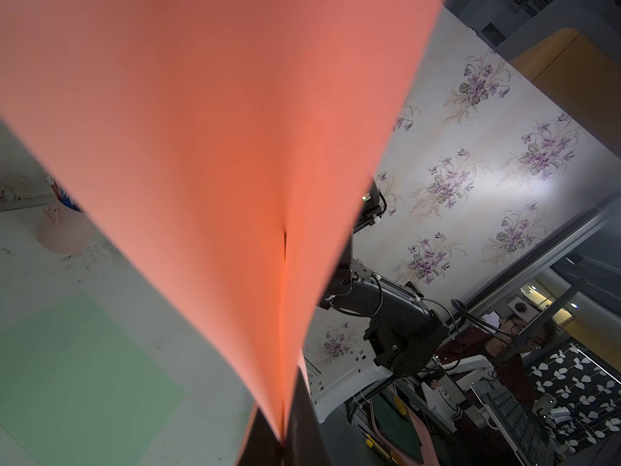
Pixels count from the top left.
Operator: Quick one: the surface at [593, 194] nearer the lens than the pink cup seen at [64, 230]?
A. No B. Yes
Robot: A. No
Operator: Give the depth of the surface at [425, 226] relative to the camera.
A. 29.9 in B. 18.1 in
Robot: A. 29.9 in
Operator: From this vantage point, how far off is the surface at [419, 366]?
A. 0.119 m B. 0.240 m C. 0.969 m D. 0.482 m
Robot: D. 0.482 m
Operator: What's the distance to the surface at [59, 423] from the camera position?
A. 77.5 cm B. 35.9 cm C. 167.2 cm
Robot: B. 35.9 cm
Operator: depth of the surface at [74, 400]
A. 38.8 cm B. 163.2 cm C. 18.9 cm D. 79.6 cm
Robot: A. 38.8 cm
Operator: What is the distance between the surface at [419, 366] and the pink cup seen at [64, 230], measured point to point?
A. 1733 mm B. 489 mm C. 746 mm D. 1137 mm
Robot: C. 746 mm
